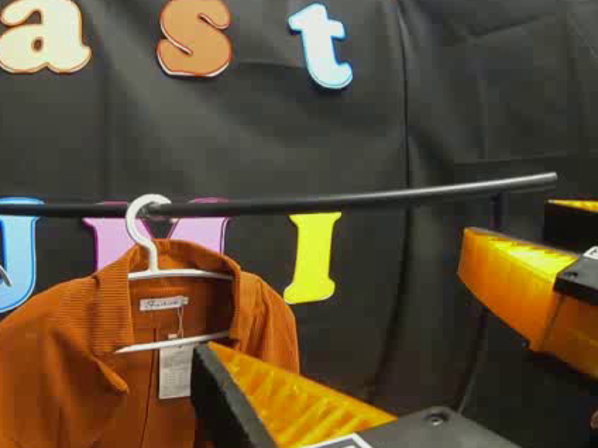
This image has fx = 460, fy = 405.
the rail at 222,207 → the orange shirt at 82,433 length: 33.1 centimeters.
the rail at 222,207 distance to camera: 46.2 centimeters.
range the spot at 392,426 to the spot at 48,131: 104.4 centimeters.
